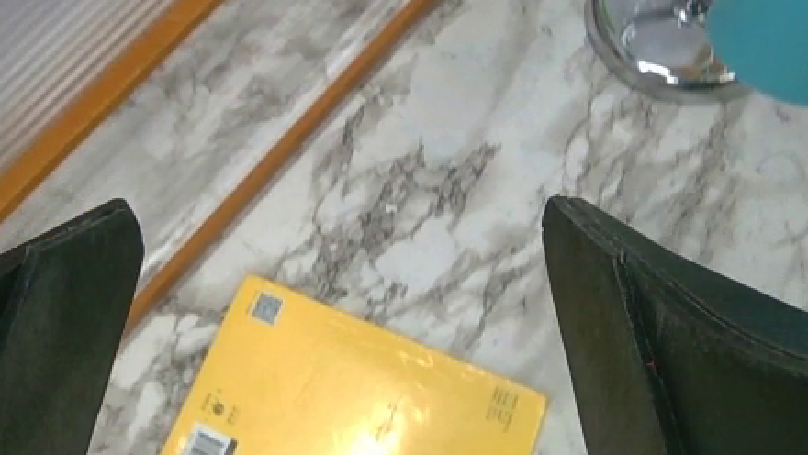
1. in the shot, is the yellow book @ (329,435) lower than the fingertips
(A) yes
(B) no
A
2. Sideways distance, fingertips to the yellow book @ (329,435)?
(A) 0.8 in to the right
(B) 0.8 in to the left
B
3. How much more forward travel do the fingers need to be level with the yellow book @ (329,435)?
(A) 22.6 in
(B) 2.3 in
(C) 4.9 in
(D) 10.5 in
B
